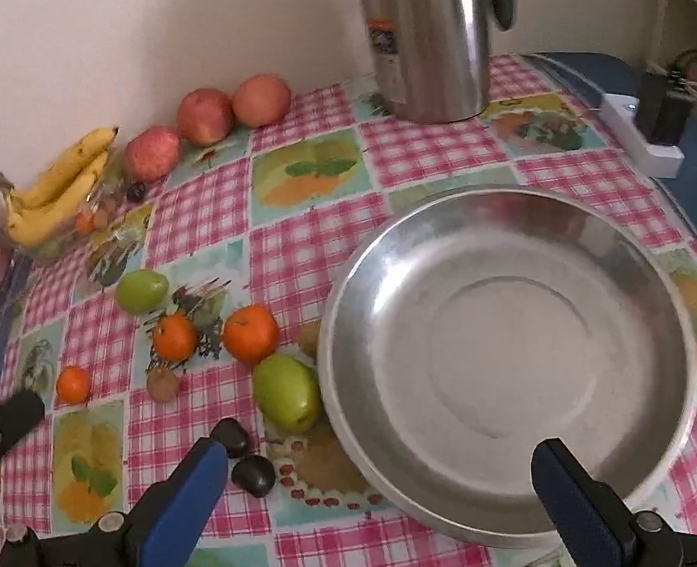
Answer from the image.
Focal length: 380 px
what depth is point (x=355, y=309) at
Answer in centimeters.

23.7 centimeters

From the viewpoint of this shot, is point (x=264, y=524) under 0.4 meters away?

yes

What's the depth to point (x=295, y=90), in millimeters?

472 millimeters

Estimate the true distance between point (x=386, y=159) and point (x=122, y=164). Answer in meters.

0.374 meters

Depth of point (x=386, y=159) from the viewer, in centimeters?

34.4 centimeters

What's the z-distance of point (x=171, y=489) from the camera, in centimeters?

7.3 centimeters

